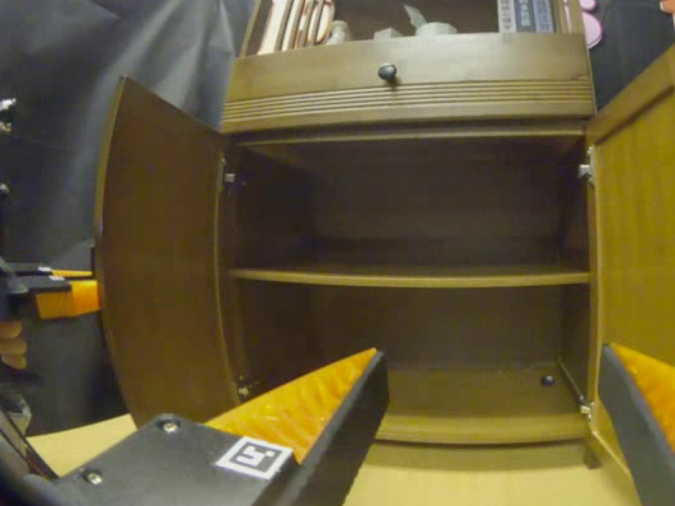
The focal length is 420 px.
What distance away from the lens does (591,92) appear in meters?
0.419

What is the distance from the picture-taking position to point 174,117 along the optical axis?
0.495m

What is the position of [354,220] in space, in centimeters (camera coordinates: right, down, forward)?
(3.6, -7.9, 89.2)

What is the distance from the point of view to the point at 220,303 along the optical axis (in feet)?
2.003

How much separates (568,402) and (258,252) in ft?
2.003

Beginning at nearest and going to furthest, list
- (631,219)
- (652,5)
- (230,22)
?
(631,219) → (652,5) → (230,22)

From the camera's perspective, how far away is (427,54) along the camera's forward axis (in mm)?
490

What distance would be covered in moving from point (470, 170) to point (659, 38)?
661mm

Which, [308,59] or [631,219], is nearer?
[631,219]

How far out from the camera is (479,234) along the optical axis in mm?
801

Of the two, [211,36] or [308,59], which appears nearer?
[308,59]

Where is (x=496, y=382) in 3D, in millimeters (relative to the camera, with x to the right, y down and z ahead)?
(300, 313, 763)

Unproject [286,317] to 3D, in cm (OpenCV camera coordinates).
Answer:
(-10.7, 14.4, 81.3)

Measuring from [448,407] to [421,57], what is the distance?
65.7 centimetres

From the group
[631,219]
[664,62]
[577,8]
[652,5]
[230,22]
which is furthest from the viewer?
[230,22]

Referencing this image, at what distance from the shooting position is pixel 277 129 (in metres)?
0.576

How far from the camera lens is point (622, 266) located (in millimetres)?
347

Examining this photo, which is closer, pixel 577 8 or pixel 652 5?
pixel 577 8

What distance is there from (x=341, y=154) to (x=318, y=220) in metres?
0.262

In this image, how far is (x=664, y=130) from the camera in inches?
8.83

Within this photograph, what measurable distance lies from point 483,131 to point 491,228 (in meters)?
0.360

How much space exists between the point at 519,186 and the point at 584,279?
0.368 metres

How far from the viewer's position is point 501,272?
553 mm
